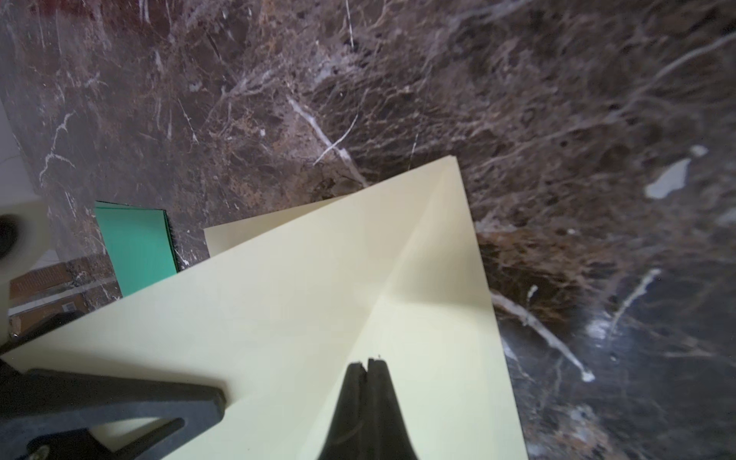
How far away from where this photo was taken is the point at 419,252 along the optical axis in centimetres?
11.5

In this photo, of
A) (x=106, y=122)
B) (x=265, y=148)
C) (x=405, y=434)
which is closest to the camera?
(x=405, y=434)

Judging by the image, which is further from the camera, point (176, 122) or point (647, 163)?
point (176, 122)

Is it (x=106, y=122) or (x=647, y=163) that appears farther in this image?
(x=106, y=122)

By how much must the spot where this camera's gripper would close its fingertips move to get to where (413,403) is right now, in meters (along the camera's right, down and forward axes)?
(0.024, 0.035, 0.041)

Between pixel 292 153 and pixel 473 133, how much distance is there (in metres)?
0.09

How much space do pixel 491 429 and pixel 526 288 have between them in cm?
6.8

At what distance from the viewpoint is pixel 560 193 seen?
87 mm

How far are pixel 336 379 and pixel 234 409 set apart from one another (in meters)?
0.05

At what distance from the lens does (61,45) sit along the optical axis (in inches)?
10.53

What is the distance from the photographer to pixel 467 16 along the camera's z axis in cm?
8.9

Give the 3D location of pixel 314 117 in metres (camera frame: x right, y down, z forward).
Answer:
(-0.026, -0.052, 0.129)

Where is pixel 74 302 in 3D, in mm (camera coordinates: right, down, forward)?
(-538, 127, 472)

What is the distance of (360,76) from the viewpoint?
0.11m

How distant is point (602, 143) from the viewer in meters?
0.08

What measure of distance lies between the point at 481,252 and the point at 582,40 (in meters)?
0.07

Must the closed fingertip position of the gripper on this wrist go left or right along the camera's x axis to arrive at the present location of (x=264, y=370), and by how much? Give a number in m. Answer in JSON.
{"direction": "left", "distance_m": 0.052}

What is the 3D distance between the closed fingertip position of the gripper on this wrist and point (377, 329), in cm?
3.7

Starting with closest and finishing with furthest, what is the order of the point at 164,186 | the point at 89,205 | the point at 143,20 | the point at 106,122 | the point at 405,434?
the point at 405,434 < the point at 143,20 < the point at 164,186 < the point at 106,122 < the point at 89,205

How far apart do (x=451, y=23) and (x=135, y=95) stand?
10.15 inches

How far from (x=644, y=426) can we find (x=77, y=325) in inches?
8.64

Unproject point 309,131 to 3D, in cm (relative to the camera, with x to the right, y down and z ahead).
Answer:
(-3.0, -4.7, 13.3)

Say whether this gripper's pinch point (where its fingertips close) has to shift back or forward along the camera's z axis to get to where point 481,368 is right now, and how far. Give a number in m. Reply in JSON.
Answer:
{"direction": "forward", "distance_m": 0.019}

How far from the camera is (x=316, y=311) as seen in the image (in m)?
0.13

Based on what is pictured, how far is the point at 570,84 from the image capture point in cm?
7.9

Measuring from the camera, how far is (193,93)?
175 mm

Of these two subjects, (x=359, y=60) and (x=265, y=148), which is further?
(x=265, y=148)
